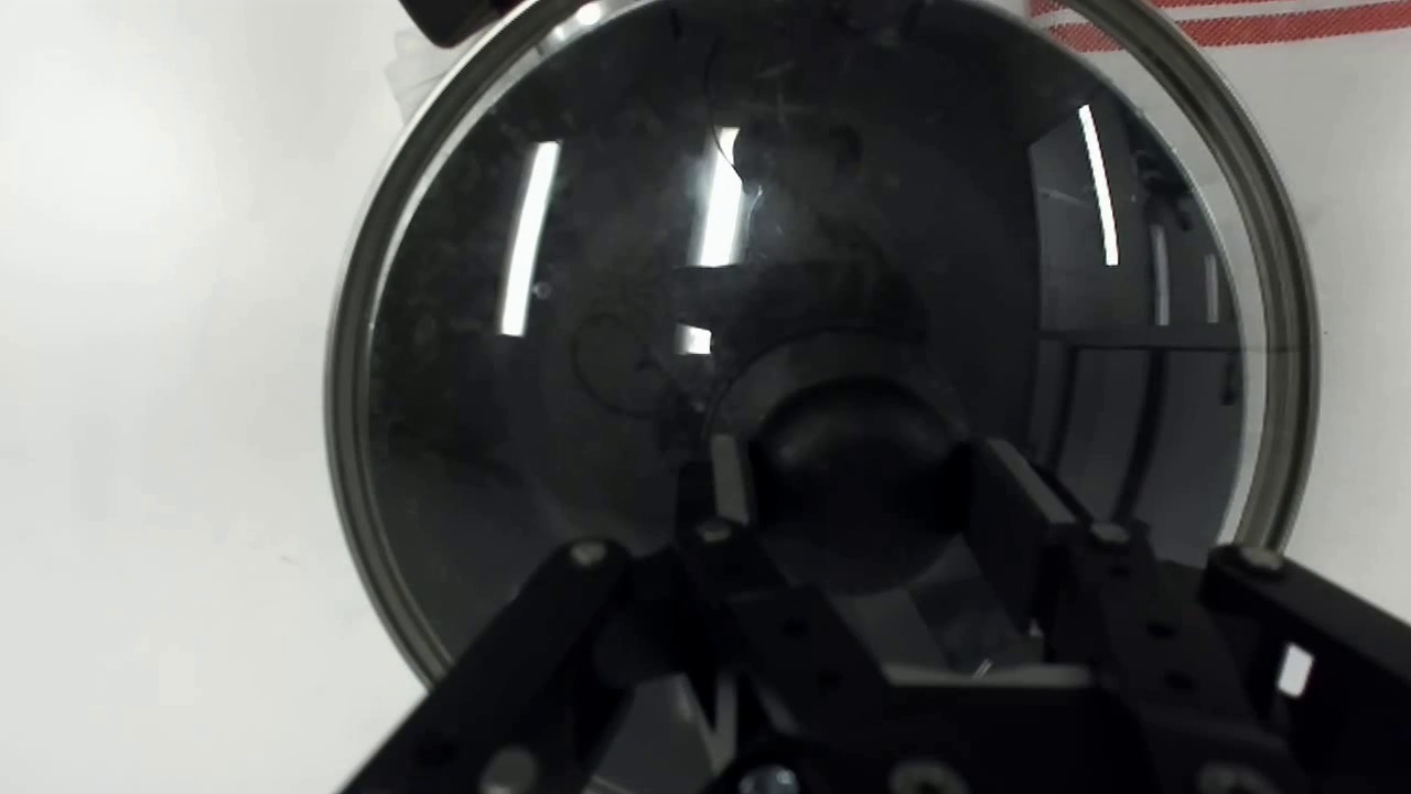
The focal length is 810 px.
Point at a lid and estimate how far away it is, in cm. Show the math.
Position in the image: (736, 205)
Edges: (329, 364), (1290, 217)
Apparent span = sqrt((1290 - 329)^2 + (364 - 217)^2) = 972 px
True span ≈ 24.9 cm
Depth = focal length * true span / apparent span = 810 * 24.9 / 972 = 20.8 cm
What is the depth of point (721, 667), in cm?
10.8
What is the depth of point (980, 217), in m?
0.208
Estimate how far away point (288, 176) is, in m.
0.318
